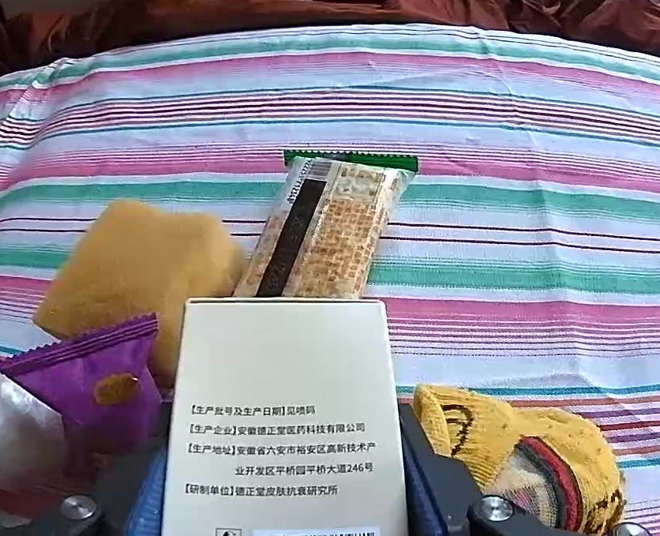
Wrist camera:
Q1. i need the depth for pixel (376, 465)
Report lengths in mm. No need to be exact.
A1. 90

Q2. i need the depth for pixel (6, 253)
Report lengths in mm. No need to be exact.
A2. 217

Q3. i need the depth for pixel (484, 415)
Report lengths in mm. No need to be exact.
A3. 134

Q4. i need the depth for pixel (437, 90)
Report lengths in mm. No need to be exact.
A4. 269

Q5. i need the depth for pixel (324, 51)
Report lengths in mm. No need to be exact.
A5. 297

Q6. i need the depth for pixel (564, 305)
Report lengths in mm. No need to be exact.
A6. 188

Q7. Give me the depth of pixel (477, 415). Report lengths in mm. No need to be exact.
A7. 135

